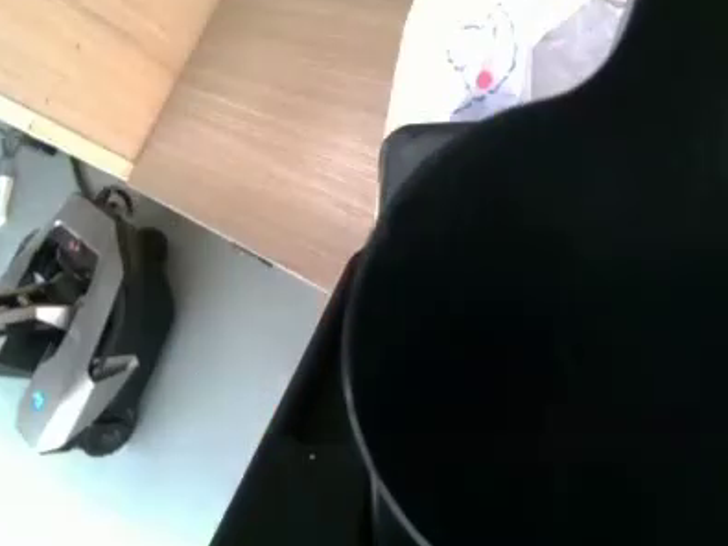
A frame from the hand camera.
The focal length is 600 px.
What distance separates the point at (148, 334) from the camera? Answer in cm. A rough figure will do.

150 centimetres

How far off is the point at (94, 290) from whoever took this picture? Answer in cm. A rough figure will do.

147 centimetres

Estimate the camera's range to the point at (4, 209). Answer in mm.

2066 millimetres

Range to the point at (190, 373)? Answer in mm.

1475 millimetres

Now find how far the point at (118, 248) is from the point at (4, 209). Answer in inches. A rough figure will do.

33 inches

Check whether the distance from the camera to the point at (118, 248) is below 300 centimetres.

yes

